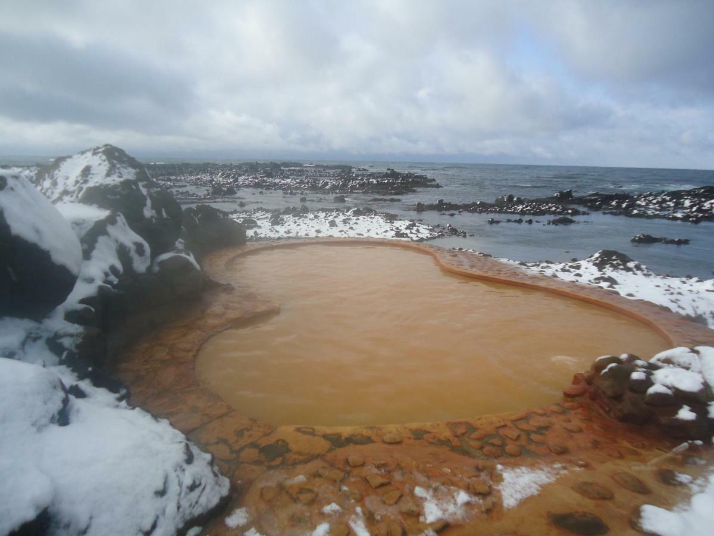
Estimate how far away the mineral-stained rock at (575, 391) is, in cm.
376.0
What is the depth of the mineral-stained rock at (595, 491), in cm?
251.7
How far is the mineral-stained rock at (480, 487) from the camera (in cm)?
253.5
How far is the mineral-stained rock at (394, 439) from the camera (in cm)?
304.5
